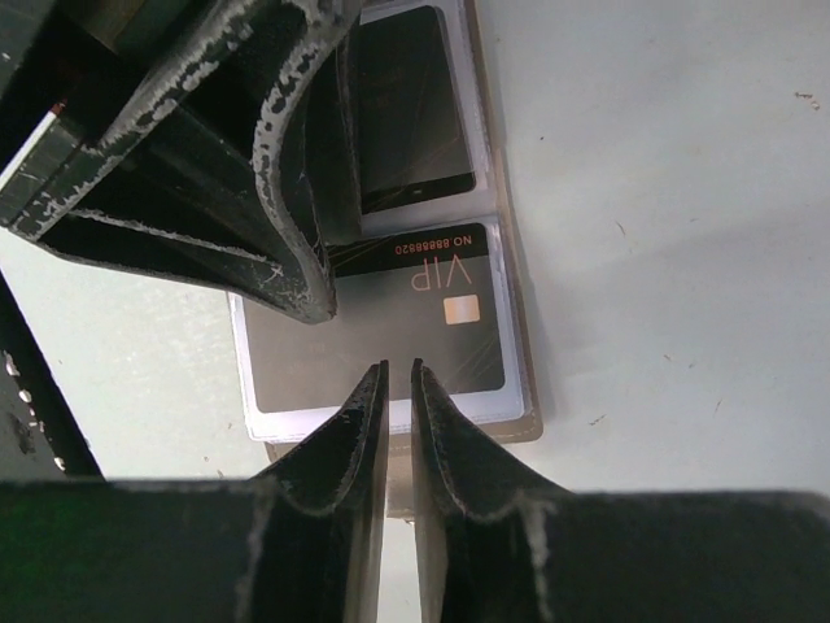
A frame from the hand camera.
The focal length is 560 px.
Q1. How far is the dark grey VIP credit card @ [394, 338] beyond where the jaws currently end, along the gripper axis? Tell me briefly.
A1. About 32 mm.

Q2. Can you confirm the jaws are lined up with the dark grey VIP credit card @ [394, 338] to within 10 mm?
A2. No

